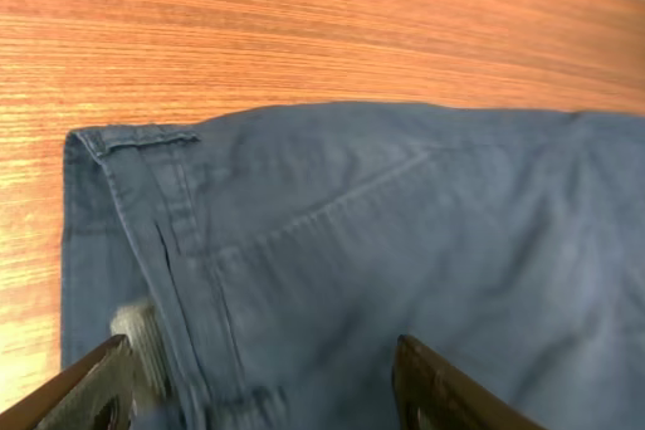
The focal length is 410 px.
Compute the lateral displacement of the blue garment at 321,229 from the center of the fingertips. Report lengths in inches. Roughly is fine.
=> Seen from the wrist camera, the blue garment at 321,229 is offset from the fingertips by 1 inch to the right.
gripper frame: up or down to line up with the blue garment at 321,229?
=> For pointing at the blue garment at 321,229, the required vertical shift in gripper coordinates is down.
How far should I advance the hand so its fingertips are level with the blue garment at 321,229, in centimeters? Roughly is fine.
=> Only counting the approach direction, the blue garment at 321,229 is forward of the fingertip plane by 11 centimeters.
